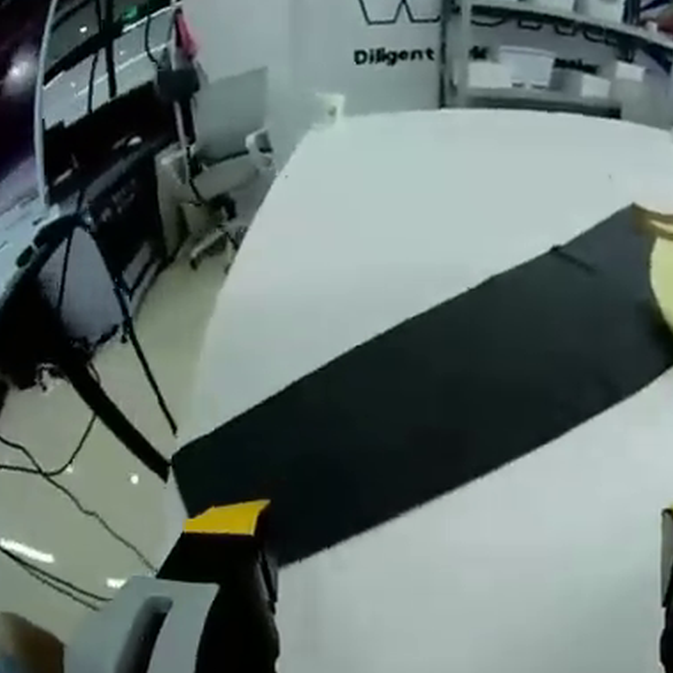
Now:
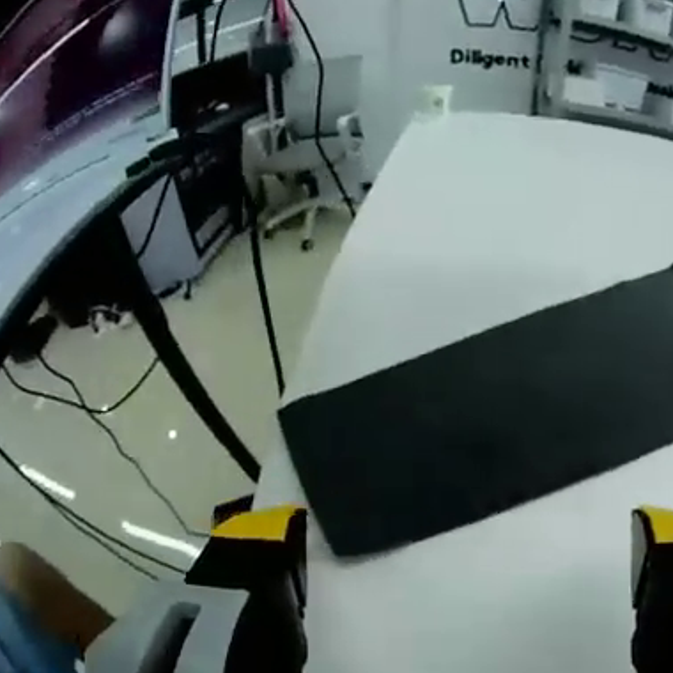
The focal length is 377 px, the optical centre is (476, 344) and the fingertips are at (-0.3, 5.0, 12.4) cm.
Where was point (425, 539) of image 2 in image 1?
[331, 547]
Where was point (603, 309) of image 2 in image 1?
[475, 305]
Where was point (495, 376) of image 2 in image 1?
[368, 390]
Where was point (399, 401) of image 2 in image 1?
[279, 427]
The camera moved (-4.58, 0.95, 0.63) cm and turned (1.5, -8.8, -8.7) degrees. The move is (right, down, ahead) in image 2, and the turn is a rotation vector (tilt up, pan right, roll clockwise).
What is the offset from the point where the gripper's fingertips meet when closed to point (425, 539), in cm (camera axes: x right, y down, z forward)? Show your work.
In image 1: (331, 547)
Lens distortion: too large to triangulate
Depth by eye ≈ 13.8 cm
Right of the camera ≈ -2.1 cm
Down from the camera ≈ 7.9 cm
From the fingertips = (right, down, depth) - fingertips = (-2.1, 7.9, 13.8) - (-0.3, 5.0, 12.4) = (-1.8, 2.9, 1.4) cm
Between the fingers? no
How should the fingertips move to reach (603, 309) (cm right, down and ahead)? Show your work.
In image 1: (475, 305)
Lens distortion: too large to triangulate
Depth by eye ≈ 25.4 cm
Right of the camera ≈ 8.9 cm
Down from the camera ≈ -2.5 cm
From the fingertips = (right, down, depth) - fingertips = (8.9, -2.5, 25.4) - (-0.3, 5.0, 12.4) = (9.2, -7.5, 13.0) cm
Between the fingers? no
